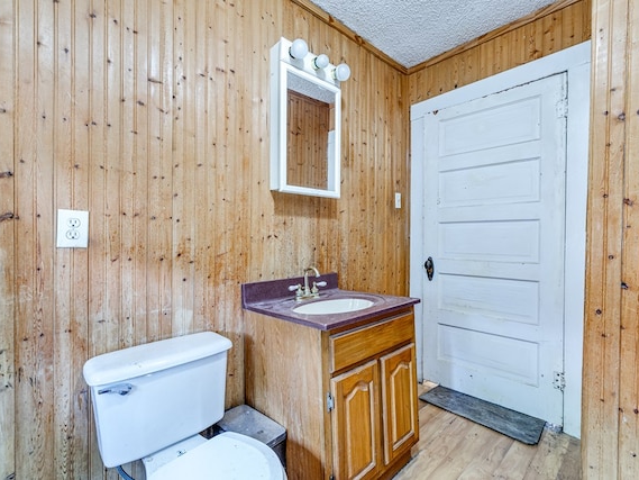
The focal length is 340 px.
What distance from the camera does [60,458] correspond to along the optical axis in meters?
1.11

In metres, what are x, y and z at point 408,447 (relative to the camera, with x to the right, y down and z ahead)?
(0.41, 0.96, 1.55)

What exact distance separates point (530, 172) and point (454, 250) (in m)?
0.65

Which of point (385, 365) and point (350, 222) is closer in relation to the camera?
point (385, 365)

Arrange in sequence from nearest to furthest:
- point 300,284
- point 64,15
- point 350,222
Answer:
1. point 64,15
2. point 300,284
3. point 350,222

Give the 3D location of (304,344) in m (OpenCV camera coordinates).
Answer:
(-0.05, 0.39, 1.25)

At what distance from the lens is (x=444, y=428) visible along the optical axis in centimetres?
191

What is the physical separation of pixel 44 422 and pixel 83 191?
759 millimetres

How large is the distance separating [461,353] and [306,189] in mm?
1569

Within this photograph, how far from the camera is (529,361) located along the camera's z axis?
1992mm

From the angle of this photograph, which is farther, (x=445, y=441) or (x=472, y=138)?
(x=472, y=138)

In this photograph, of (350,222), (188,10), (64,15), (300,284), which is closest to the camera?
(64,15)

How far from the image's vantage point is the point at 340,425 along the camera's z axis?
125 centimetres

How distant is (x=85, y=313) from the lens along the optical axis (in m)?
1.16

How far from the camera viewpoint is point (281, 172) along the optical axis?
1.63m

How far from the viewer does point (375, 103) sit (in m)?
2.28

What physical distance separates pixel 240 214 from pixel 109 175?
54 cm

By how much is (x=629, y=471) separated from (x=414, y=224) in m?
1.74

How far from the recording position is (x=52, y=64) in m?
1.09

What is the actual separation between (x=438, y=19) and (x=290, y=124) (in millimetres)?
1129

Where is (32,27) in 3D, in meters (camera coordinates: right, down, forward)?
(-0.90, -0.67, 1.06)

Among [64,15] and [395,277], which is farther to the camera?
[395,277]

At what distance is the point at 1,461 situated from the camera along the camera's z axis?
1011 millimetres
